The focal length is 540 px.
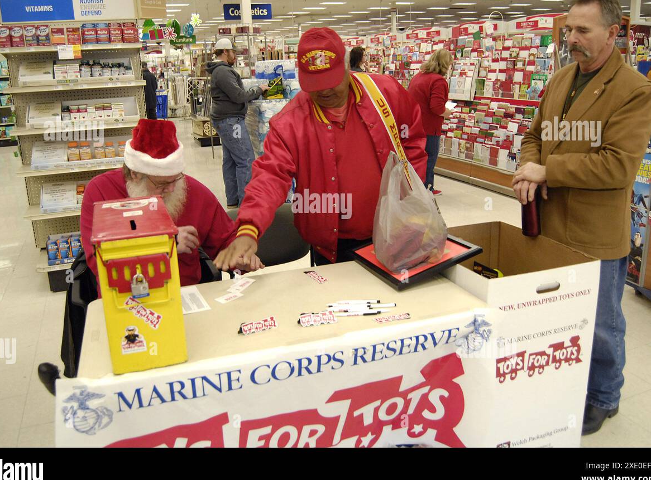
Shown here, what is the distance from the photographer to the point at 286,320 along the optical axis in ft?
4.82

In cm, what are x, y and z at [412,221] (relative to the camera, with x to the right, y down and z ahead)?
(26, -6, 162)

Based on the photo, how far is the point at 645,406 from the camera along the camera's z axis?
2.59 m

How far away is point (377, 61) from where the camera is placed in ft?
34.4

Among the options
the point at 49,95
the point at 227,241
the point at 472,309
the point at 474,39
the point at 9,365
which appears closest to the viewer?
the point at 472,309

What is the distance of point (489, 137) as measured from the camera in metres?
7.03

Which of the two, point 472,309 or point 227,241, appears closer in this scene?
point 472,309

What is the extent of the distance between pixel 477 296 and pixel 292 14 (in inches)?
929

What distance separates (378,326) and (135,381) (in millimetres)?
605

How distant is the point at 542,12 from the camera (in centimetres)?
2524

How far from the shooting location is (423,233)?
1618mm

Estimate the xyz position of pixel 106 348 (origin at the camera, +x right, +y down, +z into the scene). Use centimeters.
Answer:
(-54, 27, 133)

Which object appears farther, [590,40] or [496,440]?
[590,40]

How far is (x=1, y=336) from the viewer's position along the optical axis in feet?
11.8

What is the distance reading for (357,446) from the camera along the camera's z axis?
145cm

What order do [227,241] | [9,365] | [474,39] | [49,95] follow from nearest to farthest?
[227,241] < [9,365] < [49,95] < [474,39]

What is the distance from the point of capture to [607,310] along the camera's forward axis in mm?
2184

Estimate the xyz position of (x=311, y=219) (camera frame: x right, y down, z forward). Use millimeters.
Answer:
(-55, -81, 2090)

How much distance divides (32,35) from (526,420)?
4.26 meters

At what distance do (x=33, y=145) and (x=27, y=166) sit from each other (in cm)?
20

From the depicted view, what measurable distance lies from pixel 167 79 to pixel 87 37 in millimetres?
16526

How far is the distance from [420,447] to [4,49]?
4.17 m

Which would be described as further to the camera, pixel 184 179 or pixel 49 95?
pixel 49 95
